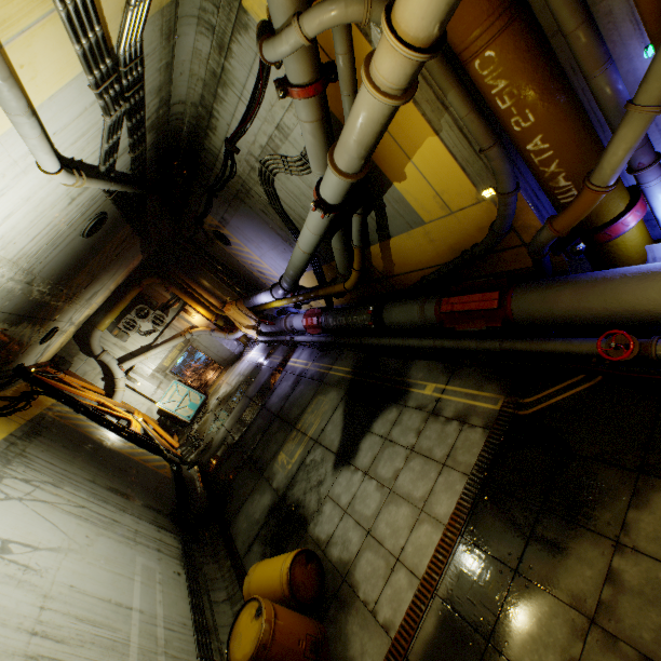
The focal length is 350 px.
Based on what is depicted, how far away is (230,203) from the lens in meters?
10.8

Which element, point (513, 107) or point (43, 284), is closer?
point (513, 107)

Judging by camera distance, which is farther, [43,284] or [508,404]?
[43,284]

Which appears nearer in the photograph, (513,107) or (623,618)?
(623,618)

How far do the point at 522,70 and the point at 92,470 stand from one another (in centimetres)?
1151

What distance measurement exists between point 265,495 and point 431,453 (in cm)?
490

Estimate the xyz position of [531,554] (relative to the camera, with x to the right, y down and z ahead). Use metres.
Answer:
(2.22, 2.48, 3.80)

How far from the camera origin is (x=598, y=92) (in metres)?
3.70

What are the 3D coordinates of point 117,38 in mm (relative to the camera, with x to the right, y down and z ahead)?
(-2842, -3888, 4626)

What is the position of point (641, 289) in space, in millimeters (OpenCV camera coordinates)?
(3609, -469, 4025)

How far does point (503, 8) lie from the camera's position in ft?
11.4

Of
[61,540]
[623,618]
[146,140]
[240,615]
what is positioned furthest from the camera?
[146,140]

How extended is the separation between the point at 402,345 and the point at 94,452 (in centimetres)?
923

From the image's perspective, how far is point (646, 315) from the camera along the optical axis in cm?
406

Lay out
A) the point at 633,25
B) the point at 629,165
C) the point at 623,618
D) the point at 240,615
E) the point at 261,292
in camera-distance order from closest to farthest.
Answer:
the point at 623,618 < the point at 633,25 < the point at 629,165 < the point at 240,615 < the point at 261,292

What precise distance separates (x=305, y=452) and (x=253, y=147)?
724 cm

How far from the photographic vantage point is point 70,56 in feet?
13.7

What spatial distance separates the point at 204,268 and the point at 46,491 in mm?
13446

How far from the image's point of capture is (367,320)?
29.9 feet

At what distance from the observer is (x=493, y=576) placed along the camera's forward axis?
12.9 feet

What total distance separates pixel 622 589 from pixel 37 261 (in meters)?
10.8

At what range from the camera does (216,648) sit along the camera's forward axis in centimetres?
571

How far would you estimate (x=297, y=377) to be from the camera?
38.9 ft
